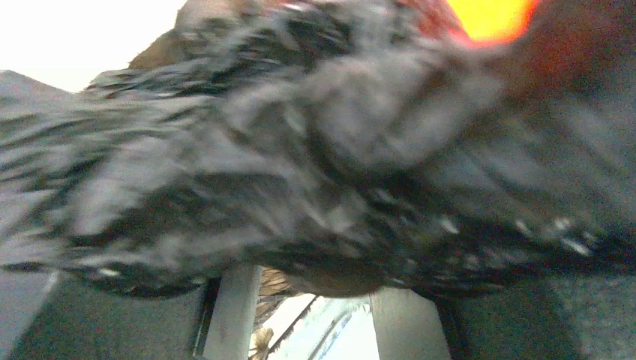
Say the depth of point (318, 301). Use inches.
Maybe 16.5 in.

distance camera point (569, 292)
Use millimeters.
The depth is 33 mm.

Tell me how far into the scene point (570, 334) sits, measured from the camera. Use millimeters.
Maybe 30 mm.

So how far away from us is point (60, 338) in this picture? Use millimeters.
Depth: 30 mm.

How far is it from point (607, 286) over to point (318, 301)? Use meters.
About 0.413 m.

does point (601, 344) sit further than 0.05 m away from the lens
No.

